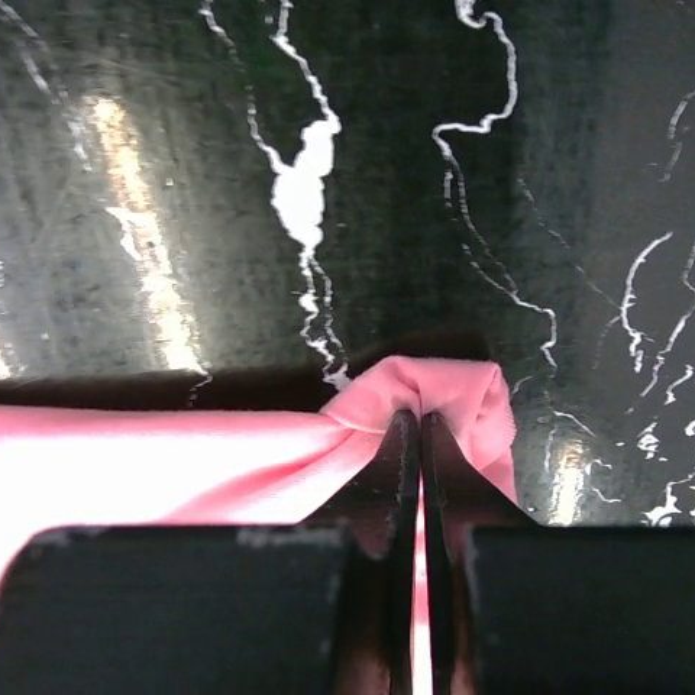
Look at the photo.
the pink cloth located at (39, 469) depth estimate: 14.0 centimeters.
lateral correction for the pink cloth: Left.
